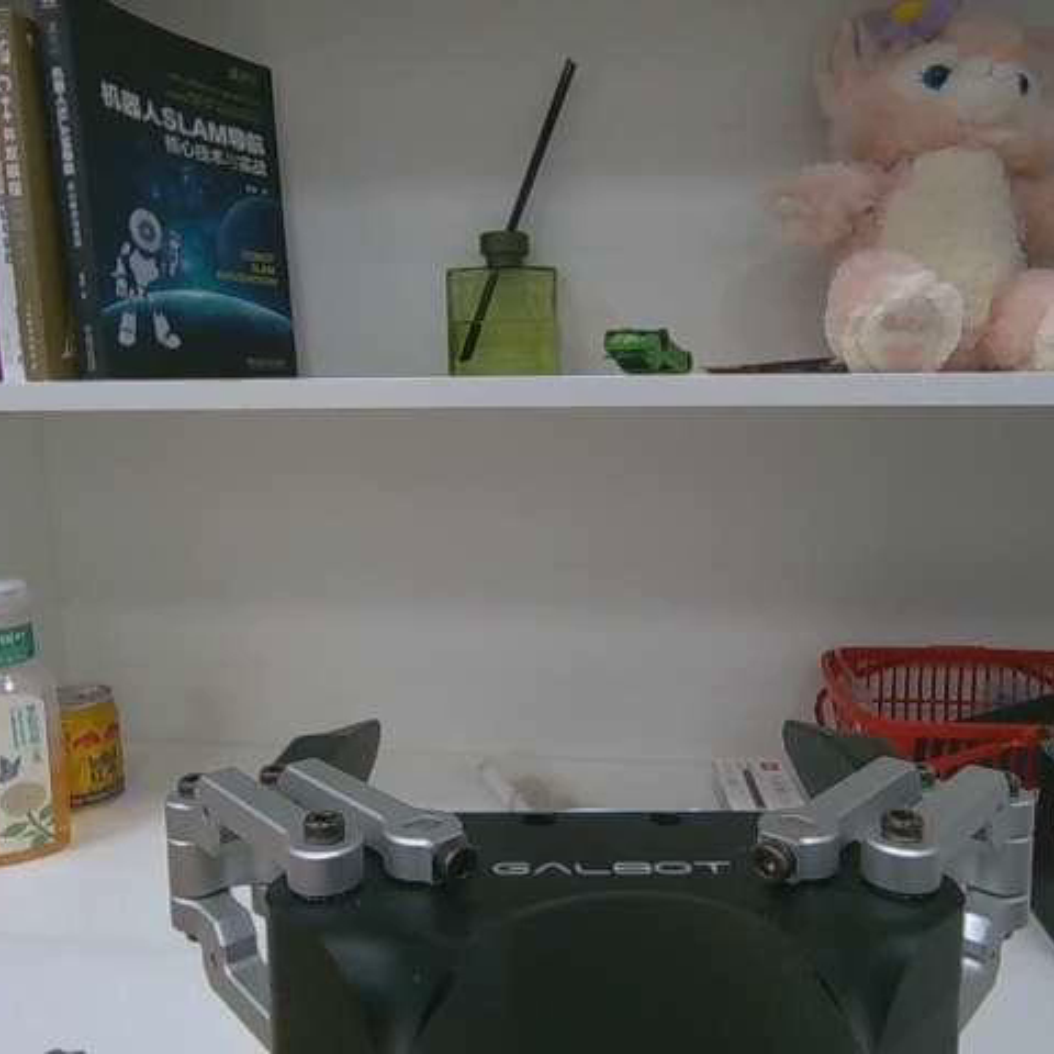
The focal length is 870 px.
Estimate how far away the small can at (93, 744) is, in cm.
71.7
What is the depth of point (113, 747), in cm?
71.0
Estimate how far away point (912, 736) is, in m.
0.566
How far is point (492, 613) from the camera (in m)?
0.783
